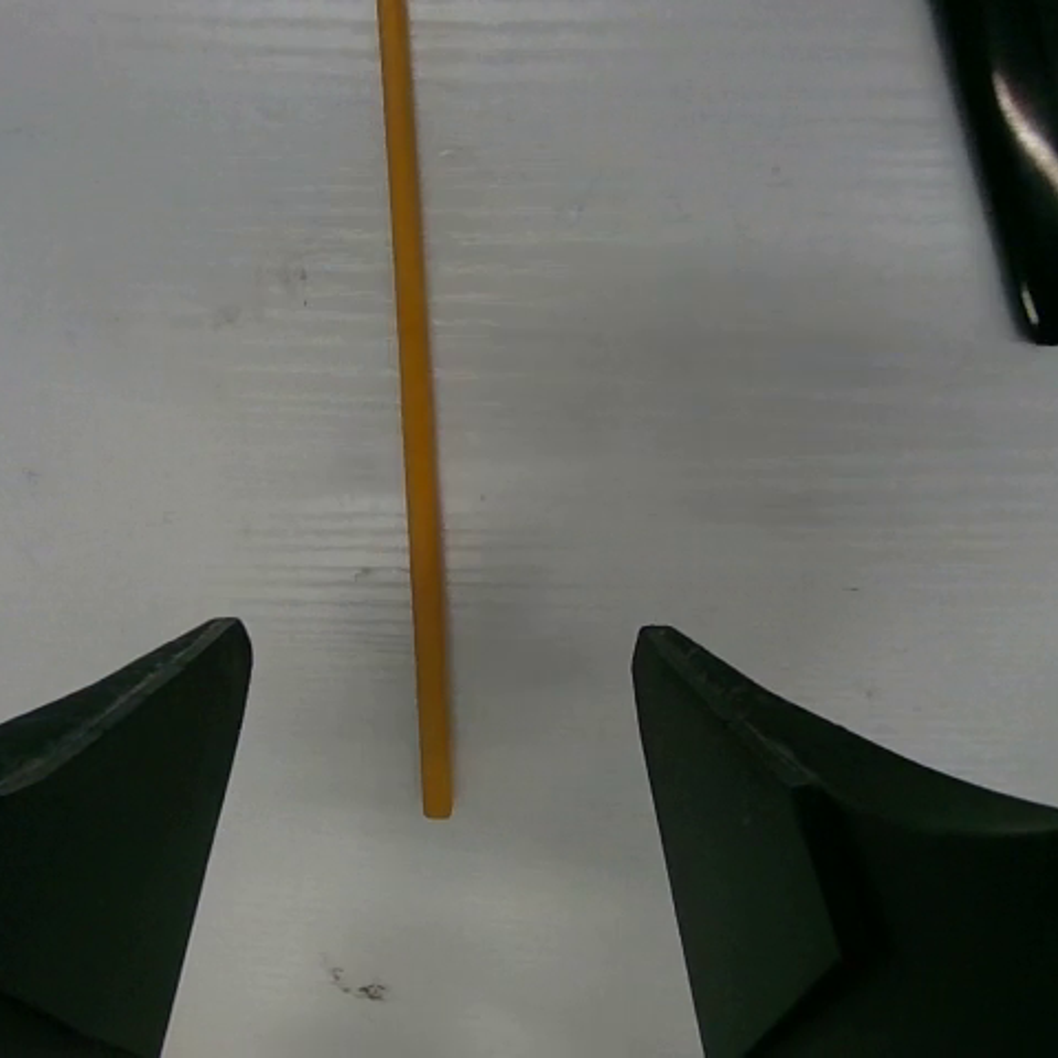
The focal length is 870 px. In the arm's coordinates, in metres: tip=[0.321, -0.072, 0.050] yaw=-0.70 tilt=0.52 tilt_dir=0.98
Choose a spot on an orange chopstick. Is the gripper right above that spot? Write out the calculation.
Orange chopstick: pixel (400, 120)
Going straight down, the gripper lands at: (458, 559)
Error right in the image ≈ -0.010 m
Error up in the image ≈ 0.085 m
Image right, in the arm's axes = (cos(yaw), sin(yaw)) = (cos(-0.70), sin(-0.70)) = (0.765, -0.644)
Image up, in the arm's axes = (-sin(yaw), cos(yaw)) = (0.644, 0.765)
Move = error right × image right + error up × image up = -0.010 × (0.765, -0.644) + 0.085 × (0.644, 0.765) = (0.047, 0.071) m
New position = tip + move = (0.321, -0.072) + (0.047, 0.071) = (0.368, -0.001) m
Distance to move = √(0.047² + 0.071²) = 0.085 m
Lined up (within 0.02 m)? 0.085 ≥ 0.02, so no
